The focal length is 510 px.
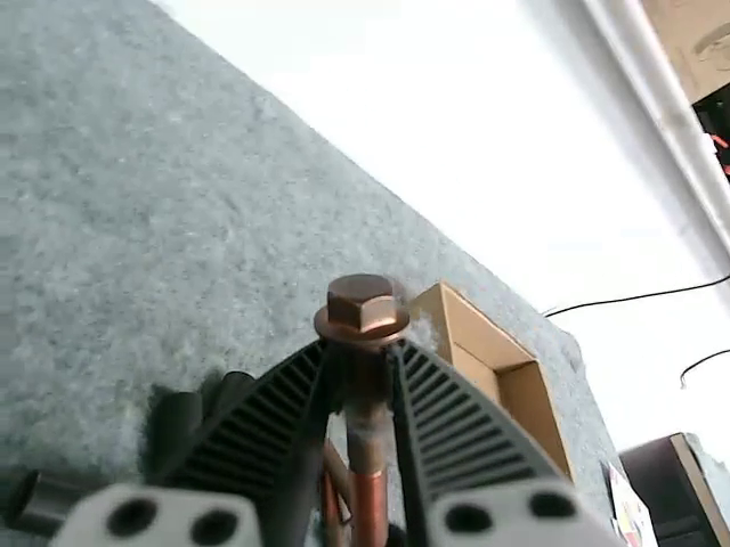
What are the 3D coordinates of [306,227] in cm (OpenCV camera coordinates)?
(-4.4, -3.5, 38.2)

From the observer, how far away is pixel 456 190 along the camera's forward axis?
57.4 cm

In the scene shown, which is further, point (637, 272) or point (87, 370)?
point (637, 272)

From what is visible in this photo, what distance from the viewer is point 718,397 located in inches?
41.23

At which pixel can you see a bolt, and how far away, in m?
(362, 315), 0.113 m

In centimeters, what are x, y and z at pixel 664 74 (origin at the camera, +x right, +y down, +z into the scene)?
(26.2, -17.5, 45.2)

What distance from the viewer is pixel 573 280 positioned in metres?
0.722

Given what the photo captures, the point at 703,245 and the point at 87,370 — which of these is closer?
the point at 87,370

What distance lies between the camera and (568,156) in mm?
560

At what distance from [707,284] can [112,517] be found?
34.58 inches

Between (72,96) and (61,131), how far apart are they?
0.031 meters

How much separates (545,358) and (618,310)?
196 millimetres

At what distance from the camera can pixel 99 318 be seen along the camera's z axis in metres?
0.215

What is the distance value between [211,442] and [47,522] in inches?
4.06

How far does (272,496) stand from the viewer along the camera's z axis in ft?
0.278

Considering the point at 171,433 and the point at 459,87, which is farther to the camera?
the point at 459,87

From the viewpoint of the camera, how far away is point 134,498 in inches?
3.06

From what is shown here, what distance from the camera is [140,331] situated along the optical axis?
8.95 inches
